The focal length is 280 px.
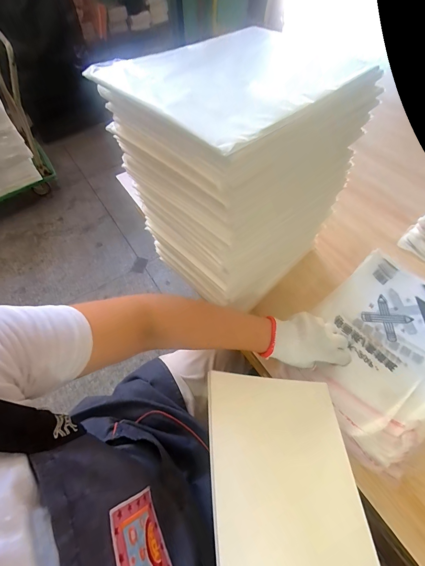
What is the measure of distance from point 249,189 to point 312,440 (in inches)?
13.13

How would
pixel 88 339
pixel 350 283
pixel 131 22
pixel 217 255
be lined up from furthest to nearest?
pixel 131 22
pixel 350 283
pixel 217 255
pixel 88 339

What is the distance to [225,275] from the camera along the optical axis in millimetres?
377

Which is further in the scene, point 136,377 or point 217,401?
point 136,377

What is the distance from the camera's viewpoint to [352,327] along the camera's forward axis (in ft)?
1.719

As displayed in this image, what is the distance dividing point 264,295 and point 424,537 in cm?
39.7

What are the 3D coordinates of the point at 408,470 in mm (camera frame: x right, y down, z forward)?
(278, 267, 403)

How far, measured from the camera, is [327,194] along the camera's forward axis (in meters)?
0.428

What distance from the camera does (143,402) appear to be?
0.516m

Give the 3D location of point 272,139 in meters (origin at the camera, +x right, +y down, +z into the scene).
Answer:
(0.052, -0.125, 0.248)

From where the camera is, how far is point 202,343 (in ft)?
1.317

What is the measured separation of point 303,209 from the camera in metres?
0.404

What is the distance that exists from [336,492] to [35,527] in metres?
0.322

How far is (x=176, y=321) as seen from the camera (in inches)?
14.43

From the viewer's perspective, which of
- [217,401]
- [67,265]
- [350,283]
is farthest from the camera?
[67,265]

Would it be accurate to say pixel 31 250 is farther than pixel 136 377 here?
Yes

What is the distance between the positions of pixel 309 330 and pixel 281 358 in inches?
2.46

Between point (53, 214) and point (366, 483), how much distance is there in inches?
78.38

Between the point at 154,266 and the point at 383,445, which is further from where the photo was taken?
the point at 154,266

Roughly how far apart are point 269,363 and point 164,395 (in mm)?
207

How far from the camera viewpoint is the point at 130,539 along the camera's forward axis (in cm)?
22.8

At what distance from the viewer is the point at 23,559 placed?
0.155 m

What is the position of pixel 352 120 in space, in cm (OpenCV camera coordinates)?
(16.4, -19.0, 33.1)
